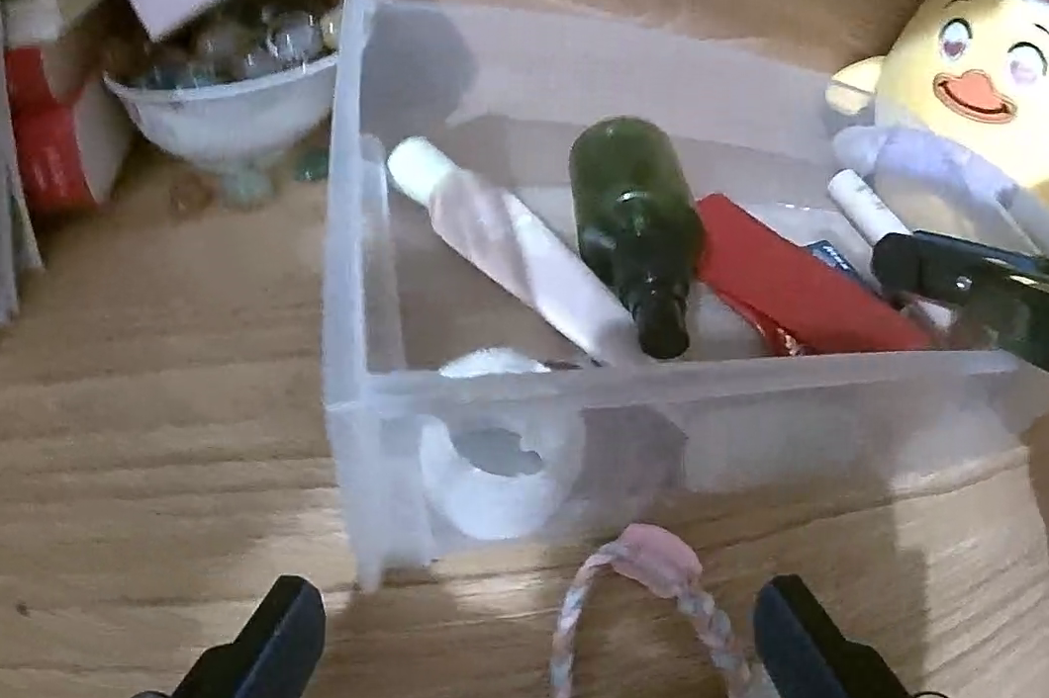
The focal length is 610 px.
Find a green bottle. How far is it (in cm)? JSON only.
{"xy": [641, 234], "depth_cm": 17.8}
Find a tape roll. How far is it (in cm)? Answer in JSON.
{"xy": [516, 466], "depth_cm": 10.2}
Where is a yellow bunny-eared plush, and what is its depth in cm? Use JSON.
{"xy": [999, 73], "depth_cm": 20.1}
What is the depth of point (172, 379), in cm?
15.5
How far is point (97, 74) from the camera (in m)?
0.146
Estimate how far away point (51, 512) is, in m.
0.124
